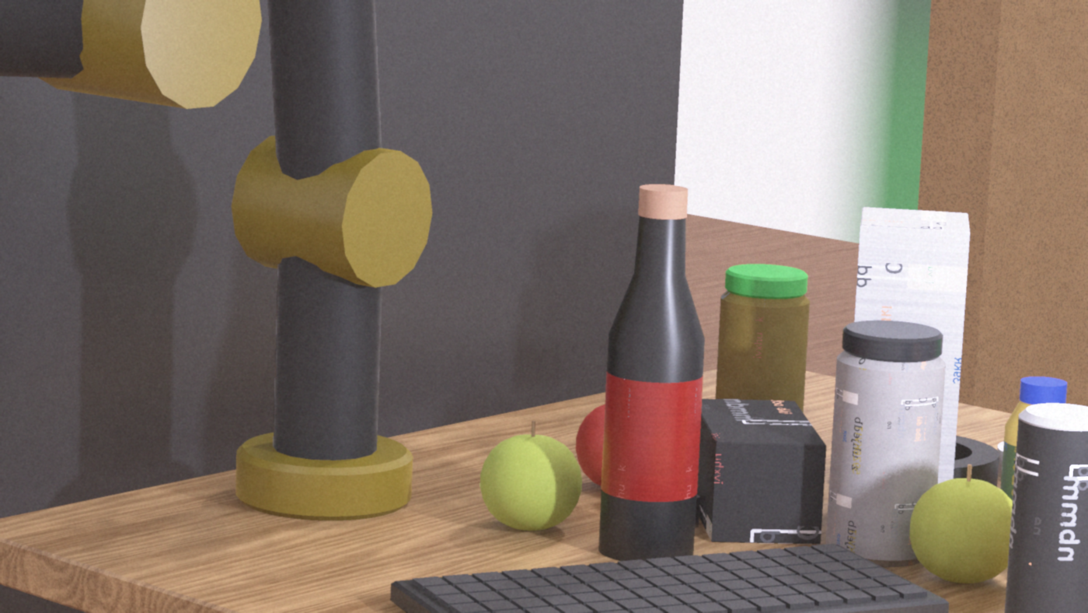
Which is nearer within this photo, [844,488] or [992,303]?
[844,488]

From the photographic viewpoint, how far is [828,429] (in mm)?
2341

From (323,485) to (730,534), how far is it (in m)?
0.26

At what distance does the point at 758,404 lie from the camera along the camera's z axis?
83.12 inches

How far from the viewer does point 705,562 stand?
189.7 cm

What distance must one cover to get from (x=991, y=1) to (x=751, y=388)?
9.808 feet

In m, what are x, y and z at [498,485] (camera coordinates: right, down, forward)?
(-0.029, 0.113, 1.994)

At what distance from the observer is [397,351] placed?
7.890 feet

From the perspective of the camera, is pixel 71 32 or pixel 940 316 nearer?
pixel 71 32

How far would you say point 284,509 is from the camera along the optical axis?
202.0 centimetres

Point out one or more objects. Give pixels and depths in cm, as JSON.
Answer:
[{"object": "keyboard", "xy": [681, 586], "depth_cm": 184.1}, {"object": "jar", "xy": [884, 436], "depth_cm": 194.6}]

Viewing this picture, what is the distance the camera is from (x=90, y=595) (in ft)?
6.22

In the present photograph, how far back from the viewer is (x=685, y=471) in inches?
76.71

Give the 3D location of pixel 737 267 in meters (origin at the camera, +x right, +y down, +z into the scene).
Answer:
(0.135, -0.027, 2.197)

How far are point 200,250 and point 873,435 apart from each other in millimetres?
544

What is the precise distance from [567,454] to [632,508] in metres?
0.08

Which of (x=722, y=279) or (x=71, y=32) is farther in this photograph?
(x=722, y=279)

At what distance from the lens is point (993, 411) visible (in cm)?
242.9
